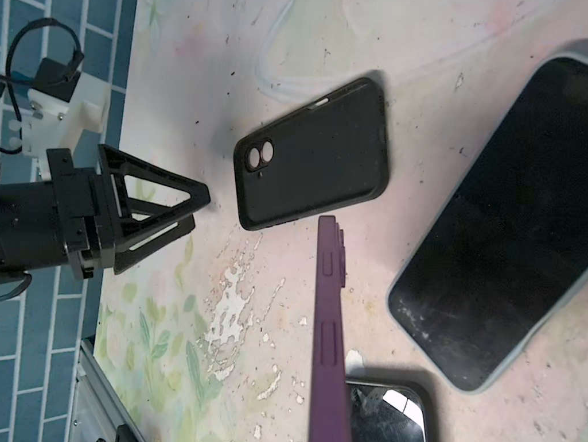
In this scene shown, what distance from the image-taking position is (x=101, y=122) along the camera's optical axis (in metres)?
0.320

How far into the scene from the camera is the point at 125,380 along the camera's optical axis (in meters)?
0.532

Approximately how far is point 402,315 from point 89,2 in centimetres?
59.8

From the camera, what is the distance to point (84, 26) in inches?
23.22

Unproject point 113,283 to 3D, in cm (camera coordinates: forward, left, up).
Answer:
(58.2, 26.2, -8.9)

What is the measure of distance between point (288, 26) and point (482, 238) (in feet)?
0.764

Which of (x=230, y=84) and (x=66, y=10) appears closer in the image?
(x=230, y=84)

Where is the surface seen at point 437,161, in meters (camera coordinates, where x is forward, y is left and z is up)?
(0.225, -0.085, 0.031)

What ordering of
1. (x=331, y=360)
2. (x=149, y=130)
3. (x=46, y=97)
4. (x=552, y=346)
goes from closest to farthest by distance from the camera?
(x=331, y=360) → (x=552, y=346) → (x=46, y=97) → (x=149, y=130)

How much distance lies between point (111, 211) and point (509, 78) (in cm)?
24.3

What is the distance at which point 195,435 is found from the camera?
394mm

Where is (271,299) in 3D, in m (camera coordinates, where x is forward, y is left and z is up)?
(0.323, 0.018, -0.063)

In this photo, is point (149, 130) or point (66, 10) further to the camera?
point (66, 10)

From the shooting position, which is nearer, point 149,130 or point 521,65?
point 521,65

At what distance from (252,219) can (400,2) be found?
0.612 feet

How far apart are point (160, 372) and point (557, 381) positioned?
16.51 inches

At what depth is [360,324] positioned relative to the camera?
9.98 inches

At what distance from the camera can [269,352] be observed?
31.7 cm

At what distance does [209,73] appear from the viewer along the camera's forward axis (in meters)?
0.423

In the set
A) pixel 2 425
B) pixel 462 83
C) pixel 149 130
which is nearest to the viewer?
pixel 462 83

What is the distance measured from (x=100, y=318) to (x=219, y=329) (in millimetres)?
341

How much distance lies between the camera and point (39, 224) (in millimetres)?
251

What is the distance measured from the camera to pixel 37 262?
0.843 feet
